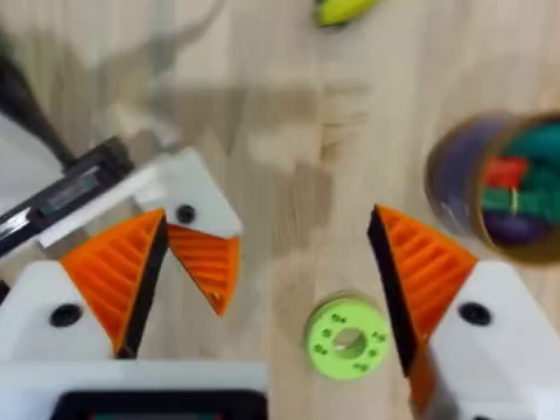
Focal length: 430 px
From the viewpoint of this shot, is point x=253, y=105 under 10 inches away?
no
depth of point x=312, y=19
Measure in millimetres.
roughly 380 millimetres
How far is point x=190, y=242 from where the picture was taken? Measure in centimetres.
roughly 23.9 centimetres
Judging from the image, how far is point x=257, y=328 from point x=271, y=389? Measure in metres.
roughly 0.076 metres
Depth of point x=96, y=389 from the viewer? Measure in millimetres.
roughly 97 millimetres
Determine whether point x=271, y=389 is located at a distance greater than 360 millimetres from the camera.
yes
